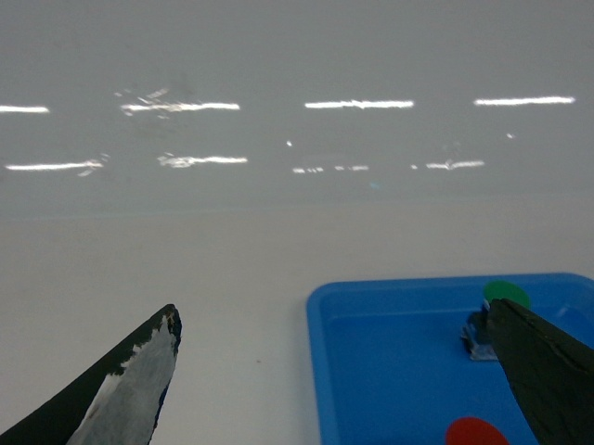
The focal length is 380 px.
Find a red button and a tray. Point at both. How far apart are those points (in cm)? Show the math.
Red button: at (469, 430), depth ≈ 22.7 cm
Tray: at (396, 375), depth ≈ 33.9 cm
Difference in the image plane ≈ 1.9 cm
Depth difference = 33.9 - 22.7 = 11.2 cm
Straight-line distance = √(difference in the image plane² + depth difference²) = √(1.9² + 11.2²) = 11.4 cm
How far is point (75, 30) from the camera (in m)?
0.498
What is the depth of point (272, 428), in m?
0.301
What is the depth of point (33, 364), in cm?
35.0
